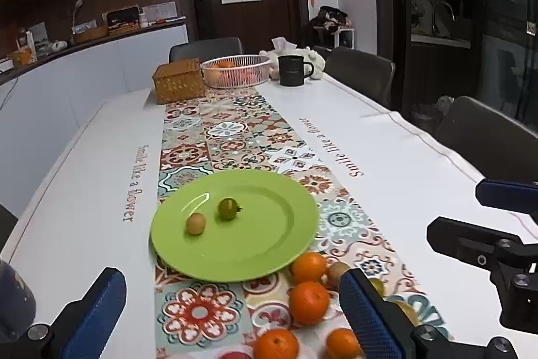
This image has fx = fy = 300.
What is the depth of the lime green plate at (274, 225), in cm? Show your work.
True size ≈ 21.3 cm
Edges: (151, 226), (317, 226)
Size in pixels = 317 − 151 = 166 px
Distance from the camera = focal length × true size / size in pixels = 300 × 21.3 / 166 = 38.5 cm
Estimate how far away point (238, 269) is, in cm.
31.7
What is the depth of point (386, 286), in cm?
28.4
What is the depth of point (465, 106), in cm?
46.8
